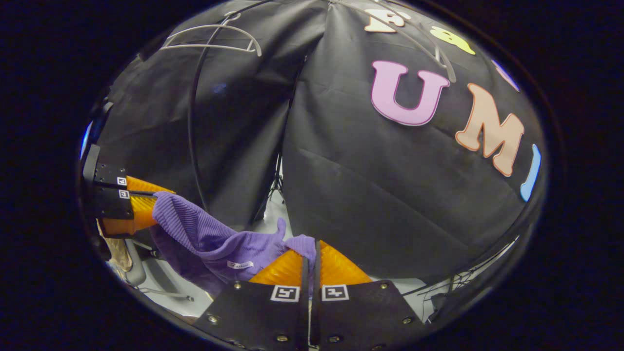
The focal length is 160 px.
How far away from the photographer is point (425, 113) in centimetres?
40.0

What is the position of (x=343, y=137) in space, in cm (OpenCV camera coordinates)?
(12.4, -17.0, 59.7)

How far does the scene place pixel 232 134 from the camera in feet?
1.963

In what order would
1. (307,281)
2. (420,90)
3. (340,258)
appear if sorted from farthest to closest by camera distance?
(420,90), (340,258), (307,281)

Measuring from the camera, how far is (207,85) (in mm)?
368

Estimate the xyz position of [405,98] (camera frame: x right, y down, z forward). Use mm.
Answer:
(340, -322, 434)

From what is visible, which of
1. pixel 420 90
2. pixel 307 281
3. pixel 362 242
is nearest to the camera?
pixel 307 281

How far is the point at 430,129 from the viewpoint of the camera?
0.405 m

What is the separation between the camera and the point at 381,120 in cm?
50.9

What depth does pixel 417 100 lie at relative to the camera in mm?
405

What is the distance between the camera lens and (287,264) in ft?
0.312

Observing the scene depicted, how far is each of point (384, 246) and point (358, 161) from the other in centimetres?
47.3

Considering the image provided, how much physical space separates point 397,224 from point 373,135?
418 millimetres

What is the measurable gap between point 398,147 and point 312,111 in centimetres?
40.0

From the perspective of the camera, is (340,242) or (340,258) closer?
(340,258)

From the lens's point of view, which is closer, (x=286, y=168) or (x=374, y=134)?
(x=374, y=134)

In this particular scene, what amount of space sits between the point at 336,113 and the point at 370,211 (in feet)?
1.575

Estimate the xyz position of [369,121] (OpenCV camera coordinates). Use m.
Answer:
(0.216, -0.232, 0.535)

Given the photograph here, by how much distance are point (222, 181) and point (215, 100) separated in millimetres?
430

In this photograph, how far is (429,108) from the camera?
383 millimetres

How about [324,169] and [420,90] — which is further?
[324,169]

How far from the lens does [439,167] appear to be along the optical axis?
1.367ft

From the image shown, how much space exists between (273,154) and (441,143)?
2.361 ft
